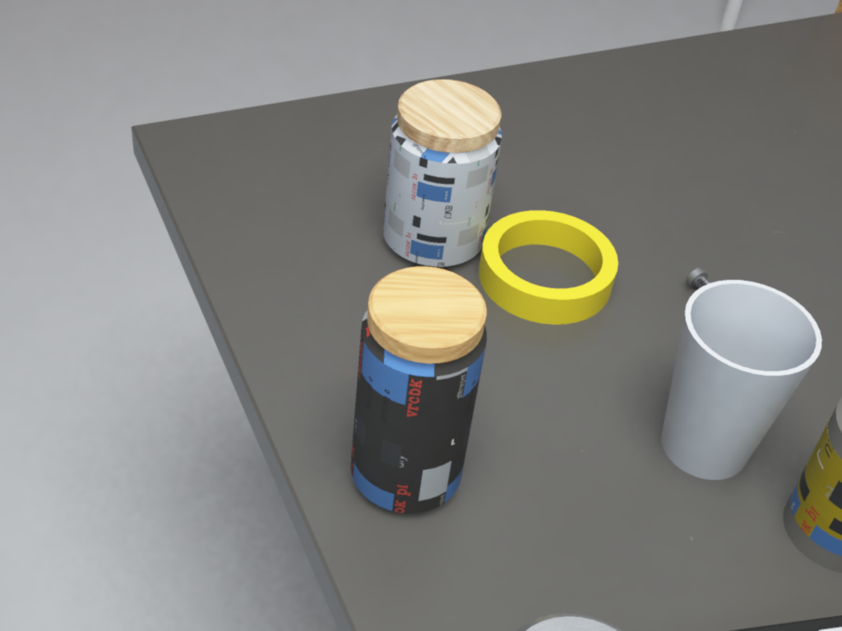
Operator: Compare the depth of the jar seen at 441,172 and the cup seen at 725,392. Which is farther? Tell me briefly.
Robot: the jar
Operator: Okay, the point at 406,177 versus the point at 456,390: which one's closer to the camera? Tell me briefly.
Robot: The point at 456,390 is closer.
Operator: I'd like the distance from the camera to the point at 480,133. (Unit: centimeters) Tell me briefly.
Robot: 75.4 centimetres from the camera.
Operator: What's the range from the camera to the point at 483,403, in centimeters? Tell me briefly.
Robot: It's 73.8 centimetres away.
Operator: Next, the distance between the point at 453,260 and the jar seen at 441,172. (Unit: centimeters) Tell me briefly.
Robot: I'd say 8.1 centimetres.
